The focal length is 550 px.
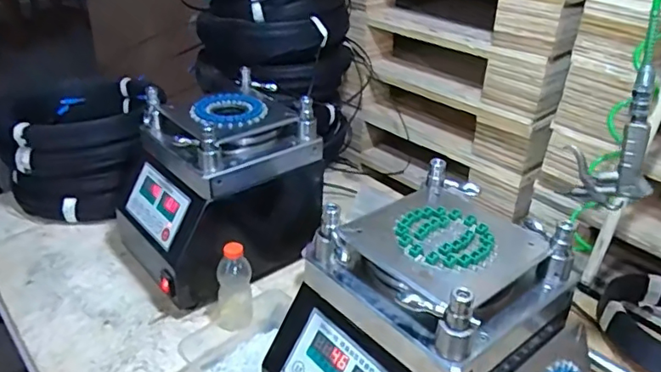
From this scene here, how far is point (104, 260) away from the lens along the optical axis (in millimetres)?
982

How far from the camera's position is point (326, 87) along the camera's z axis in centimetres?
121.1

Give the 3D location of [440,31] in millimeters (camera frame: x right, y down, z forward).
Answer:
(238, -334, 1192)

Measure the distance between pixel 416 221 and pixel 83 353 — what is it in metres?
0.530

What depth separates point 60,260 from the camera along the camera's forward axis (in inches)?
38.55

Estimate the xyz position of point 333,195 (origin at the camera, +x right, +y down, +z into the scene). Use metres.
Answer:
(0.006, 0.020, 1.130)

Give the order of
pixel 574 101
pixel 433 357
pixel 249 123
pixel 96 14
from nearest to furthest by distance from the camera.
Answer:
pixel 433 357, pixel 249 123, pixel 574 101, pixel 96 14

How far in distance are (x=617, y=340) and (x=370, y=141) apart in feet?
2.582

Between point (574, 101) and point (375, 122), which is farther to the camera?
point (375, 122)

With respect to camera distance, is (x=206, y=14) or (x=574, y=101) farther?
(x=206, y=14)

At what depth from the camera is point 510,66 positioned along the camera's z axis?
1.046 m

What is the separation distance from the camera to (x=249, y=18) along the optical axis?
3.676 feet

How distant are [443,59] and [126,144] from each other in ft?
2.543

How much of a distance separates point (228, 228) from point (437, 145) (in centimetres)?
51.5

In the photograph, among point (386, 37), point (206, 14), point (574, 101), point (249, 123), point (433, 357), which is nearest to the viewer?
point (433, 357)

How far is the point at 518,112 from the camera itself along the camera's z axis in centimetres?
106.4

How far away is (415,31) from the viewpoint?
123.2 cm

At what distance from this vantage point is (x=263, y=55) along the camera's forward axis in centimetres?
107.4

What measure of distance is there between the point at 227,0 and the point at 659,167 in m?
0.869

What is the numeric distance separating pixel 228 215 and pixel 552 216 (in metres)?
0.615

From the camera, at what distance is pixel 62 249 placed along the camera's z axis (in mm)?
1008

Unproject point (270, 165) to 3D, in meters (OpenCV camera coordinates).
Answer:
(-0.093, -0.032, 0.849)
